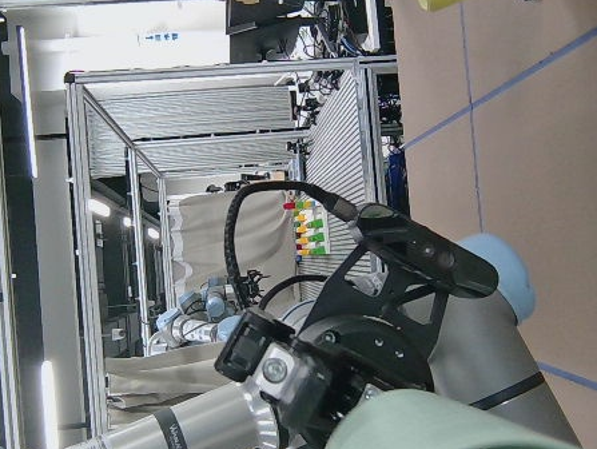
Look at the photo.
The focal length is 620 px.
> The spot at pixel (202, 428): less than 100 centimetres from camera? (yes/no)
yes
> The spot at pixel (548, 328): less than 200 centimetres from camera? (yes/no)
yes
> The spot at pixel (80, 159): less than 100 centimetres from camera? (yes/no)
no
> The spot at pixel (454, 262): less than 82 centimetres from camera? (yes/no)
yes
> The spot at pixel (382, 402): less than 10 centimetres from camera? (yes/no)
no
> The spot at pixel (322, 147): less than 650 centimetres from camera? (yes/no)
yes
